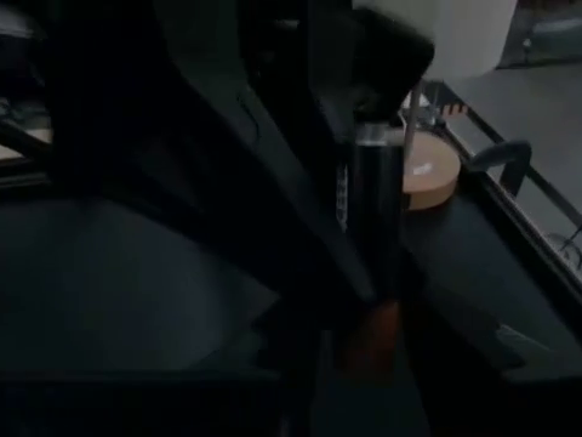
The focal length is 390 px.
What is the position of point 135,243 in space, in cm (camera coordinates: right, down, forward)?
(-18.0, 2.9, 47.0)

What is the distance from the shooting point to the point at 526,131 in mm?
2118

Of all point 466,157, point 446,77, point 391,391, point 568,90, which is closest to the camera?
point 391,391

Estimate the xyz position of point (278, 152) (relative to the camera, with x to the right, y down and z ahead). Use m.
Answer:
(-0.002, -0.013, 0.081)

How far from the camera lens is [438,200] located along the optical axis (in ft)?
1.567

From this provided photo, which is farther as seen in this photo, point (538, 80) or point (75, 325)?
point (538, 80)

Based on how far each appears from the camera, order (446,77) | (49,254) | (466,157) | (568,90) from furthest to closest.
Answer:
1. (568,90)
2. (466,157)
3. (49,254)
4. (446,77)

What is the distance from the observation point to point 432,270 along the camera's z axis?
411mm

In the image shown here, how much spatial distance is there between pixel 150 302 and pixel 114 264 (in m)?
0.077

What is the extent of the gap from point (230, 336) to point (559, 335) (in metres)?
0.305

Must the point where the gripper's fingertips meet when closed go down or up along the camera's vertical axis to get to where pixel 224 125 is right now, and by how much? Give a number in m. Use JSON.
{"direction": "up", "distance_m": 0.037}

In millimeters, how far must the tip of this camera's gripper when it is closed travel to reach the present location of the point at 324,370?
257

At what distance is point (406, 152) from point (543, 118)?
223.0 centimetres

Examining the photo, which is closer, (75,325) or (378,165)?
(378,165)

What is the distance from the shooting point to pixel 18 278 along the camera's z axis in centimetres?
44.0

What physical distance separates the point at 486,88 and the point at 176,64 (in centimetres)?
291.6

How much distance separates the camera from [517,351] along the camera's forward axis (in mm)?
60

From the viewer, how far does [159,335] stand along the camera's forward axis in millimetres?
377

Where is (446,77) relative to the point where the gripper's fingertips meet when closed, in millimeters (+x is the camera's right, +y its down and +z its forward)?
(127, -151, 248)

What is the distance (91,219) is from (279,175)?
0.494 m

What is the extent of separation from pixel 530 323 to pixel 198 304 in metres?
0.322

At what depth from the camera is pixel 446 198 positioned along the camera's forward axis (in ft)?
1.590

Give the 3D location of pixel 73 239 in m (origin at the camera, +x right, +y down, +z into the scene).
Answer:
(-0.255, 0.025, 0.480)

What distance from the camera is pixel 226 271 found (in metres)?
0.430

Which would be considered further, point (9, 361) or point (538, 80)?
point (538, 80)

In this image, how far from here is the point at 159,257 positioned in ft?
1.475

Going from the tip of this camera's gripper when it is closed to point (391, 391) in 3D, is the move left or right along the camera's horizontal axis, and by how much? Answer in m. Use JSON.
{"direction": "right", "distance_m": 0.065}
